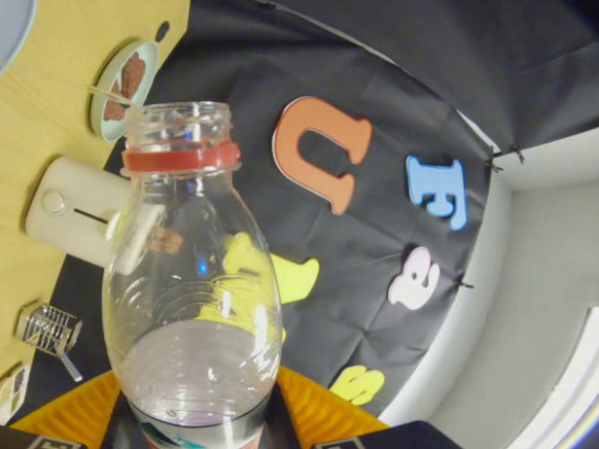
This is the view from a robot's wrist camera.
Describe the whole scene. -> A clear bottle with a red ring at its neck stands out in front, between orange gripper fingers at the edge of the view. Behind it is a light wooden surface with a pale appliance, a dish and a metal grater-like item. Colorful letter shapes are on a dark sheet, with a pale wall beyond.
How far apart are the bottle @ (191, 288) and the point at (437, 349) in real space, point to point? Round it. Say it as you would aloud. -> one hundred sixty centimetres
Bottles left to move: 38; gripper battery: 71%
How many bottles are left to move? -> There are 38 bottles left to move.
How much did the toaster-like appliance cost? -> Can't tell from the photo.
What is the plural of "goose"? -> It's "geese".
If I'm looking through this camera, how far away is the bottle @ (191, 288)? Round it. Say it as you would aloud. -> eight centimetres
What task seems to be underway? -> The gripper seems to be holding or grasping a clear bottle.
